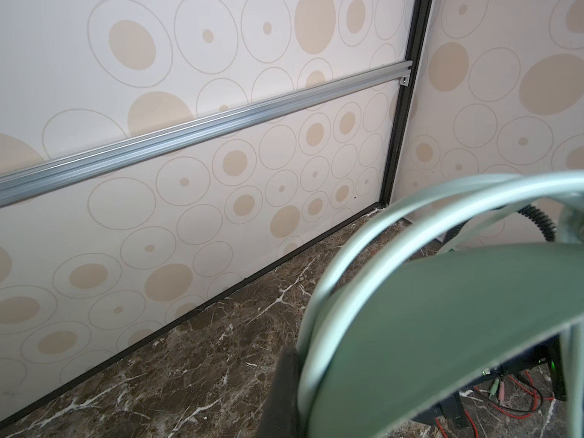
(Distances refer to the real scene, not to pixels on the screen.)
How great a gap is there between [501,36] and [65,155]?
846mm

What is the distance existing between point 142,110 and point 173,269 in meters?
0.339

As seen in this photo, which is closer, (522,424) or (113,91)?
(113,91)

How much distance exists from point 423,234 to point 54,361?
0.775m

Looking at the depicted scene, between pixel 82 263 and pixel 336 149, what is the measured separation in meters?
0.626

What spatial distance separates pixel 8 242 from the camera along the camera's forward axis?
41.7cm

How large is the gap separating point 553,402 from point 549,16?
0.685m

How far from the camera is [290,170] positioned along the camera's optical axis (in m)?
0.665

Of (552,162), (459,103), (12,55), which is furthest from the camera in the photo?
(459,103)

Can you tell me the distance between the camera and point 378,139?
794mm

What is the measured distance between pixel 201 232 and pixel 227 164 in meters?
0.165

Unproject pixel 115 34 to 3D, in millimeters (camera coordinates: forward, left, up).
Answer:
(363, 245, 240)

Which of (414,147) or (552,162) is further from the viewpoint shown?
(414,147)

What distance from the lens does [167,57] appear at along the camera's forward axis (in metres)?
0.407

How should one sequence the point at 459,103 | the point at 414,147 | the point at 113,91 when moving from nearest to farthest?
the point at 113,91, the point at 459,103, the point at 414,147

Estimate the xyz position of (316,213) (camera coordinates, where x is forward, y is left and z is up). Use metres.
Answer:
(0.814, -0.082, 0.016)

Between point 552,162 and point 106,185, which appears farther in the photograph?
point 552,162

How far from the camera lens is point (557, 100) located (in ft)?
1.580

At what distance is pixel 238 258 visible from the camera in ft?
2.351

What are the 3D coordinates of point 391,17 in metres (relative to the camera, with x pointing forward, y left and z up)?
(0.595, -0.240, 0.455)

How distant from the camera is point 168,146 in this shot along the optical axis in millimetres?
441

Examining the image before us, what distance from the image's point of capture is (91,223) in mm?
471

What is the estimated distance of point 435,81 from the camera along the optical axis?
665 mm
